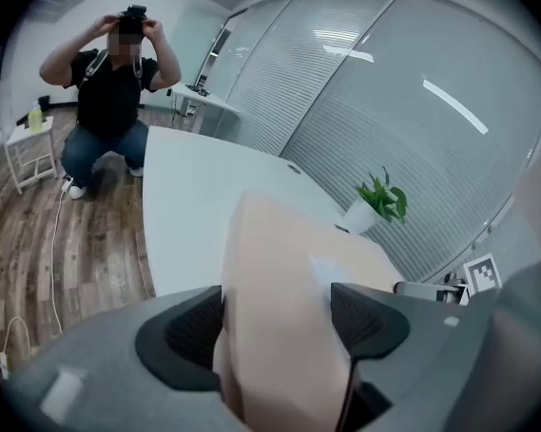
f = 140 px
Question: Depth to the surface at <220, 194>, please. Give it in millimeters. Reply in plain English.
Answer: Measured from the camera, the surface at <220, 194> is 226 mm away.

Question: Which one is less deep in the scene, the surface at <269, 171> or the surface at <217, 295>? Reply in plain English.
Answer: Of the surface at <269, 171> and the surface at <217, 295>, the lower depth value goes to the surface at <217, 295>.

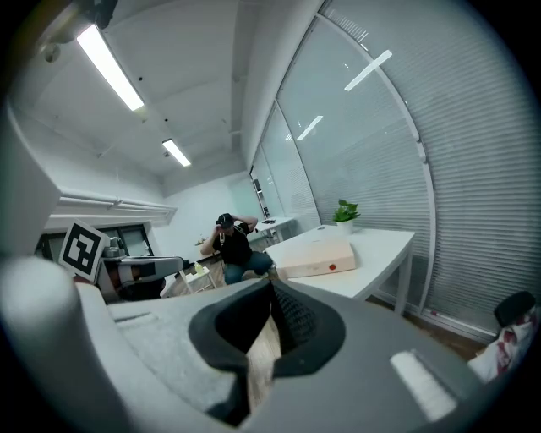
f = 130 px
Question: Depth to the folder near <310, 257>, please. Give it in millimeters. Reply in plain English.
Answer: Measured from the camera, the folder near <310, 257> is 517 mm away.

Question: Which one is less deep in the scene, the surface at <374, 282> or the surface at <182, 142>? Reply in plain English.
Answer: Of the surface at <374, 282> and the surface at <182, 142>, the lower depth value goes to the surface at <374, 282>.

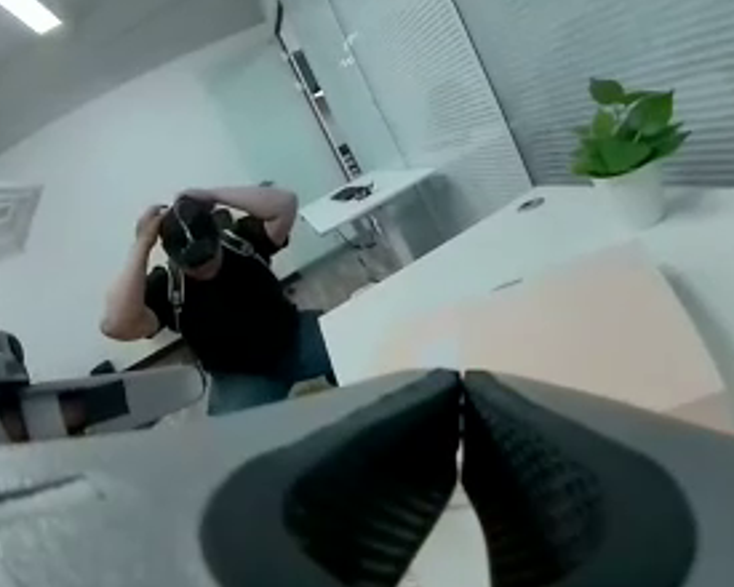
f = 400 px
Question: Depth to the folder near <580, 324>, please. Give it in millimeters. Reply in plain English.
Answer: Measured from the camera, the folder near <580, 324> is 330 mm away.

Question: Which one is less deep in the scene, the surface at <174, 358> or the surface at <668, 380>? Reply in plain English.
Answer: Of the surface at <174, 358> and the surface at <668, 380>, the lower depth value goes to the surface at <668, 380>.

